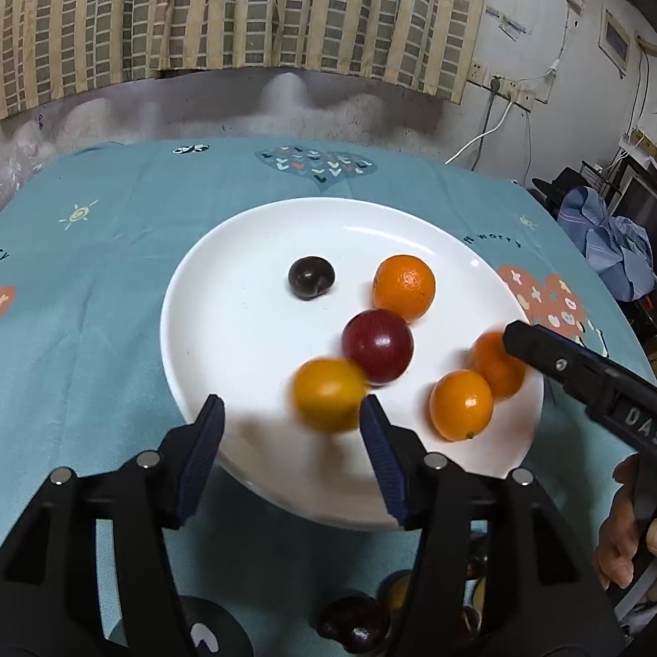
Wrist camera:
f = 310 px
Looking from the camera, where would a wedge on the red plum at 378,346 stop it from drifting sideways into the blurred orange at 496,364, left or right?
right
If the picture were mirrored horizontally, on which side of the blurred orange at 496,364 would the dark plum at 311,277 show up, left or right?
right
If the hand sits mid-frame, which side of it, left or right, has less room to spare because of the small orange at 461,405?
right
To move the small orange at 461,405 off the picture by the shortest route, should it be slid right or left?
right
